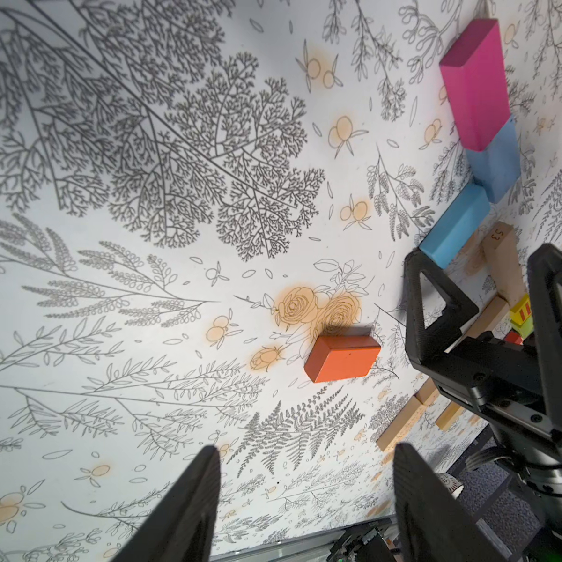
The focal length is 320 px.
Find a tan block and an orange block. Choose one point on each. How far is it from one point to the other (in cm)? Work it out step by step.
Tan block: pixel (499, 271), depth: about 31.9 cm
Orange block: pixel (342, 357), depth: about 22.9 cm
Offset in the image plane: about 18.1 cm
Depth offset = 31.9 - 22.9 = 9.0 cm
Total distance = sqrt(offset in the image plane^2 + depth offset^2) = sqrt(18.1^2 + 9.0^2) = 20.2 cm
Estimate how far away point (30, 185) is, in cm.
10.3
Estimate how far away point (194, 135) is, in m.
0.122
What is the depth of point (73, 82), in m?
0.097
